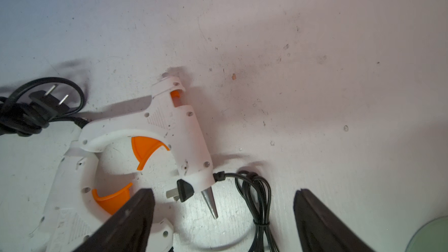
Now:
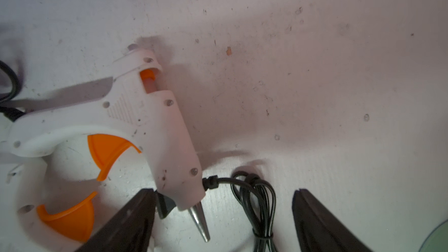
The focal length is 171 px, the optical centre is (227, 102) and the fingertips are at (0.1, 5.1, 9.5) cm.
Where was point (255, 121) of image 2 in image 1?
[254, 130]
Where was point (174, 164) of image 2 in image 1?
[193, 157]
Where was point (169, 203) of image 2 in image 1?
[188, 189]
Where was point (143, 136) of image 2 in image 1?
[172, 137]
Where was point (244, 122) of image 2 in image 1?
[245, 131]
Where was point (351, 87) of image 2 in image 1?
[331, 104]
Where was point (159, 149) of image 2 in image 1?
[182, 147]
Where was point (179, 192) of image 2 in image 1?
[195, 178]
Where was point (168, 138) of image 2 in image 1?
[189, 139]
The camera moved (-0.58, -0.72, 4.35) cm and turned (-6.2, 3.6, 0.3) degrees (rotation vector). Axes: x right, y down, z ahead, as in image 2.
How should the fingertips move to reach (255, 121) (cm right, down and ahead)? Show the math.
In image 1: (254, 130)
Lens distortion: small
With the camera's turn undone = (254, 130) rotated by (6.2, -3.6, -0.3) degrees = (243, 111)
Shift in x = 243 - 255 = -12 px
Pixels from centre = 243 - 227 = 16 px
Depth = (focal length · move right - pixels from centre · move ahead) / shift = (171 · (-0.58) - 16 · 4.35) / (-12) = (-99.18 - 69.6) / (-12) = -168.78 / (-12) = 14.1 cm
Right of the camera ≈ 2.3 cm
Down from the camera ≈ 1.4 cm
From the fingertips = (right, down, depth) - fingertips = (2.3, 1.4, 14.1) - (0.1, 5.1, 9.5) = (2.2, -3.7, 4.6) cm
Between the fingers? no
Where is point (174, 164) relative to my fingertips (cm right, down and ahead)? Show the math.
In image 1: (193, 157)
Lens distortion: small
With the camera's turn undone = (193, 157) rotated by (6.2, -3.6, -0.3) degrees = (183, 138)
Shift in y = 138 - 164 = -26 px
Pixels from centre = 138 - 102 = 36 px
Depth = (focal length · move down - pixels from centre · move ahead) / shift = (171 · (-0.72) - 36 · 4.35) / (-26) = (-123.12 - 156.6) / (-26) = -279.72 / (-26) = 10.8 cm
Right of the camera ≈ -3.3 cm
Down from the camera ≈ 3.7 cm
From the fingertips = (right, down, depth) - fingertips = (-3.3, 3.7, 10.8) - (0.1, 5.1, 9.5) = (-3.4, -1.4, 1.3) cm
Between the fingers? no
